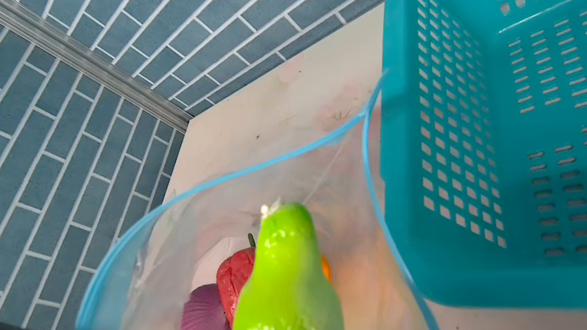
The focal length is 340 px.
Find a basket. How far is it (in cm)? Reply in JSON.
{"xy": [580, 285], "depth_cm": 11.3}
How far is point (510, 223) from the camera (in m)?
0.221
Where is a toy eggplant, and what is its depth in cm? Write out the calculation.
Location: (286, 311)
Edge pixels: (236, 310), (340, 301)
Apparent size = sqrt((340 - 236)^2 + (310 - 301)^2) = 104 px
Physical size ≈ 2.5 cm
Depth = focal length * physical size / apparent size = 340 * 2.5 / 104 = 8.2 cm
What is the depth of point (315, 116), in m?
0.428
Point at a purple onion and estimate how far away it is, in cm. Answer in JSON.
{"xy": [206, 326], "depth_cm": 32.7}
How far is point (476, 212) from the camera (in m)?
0.205
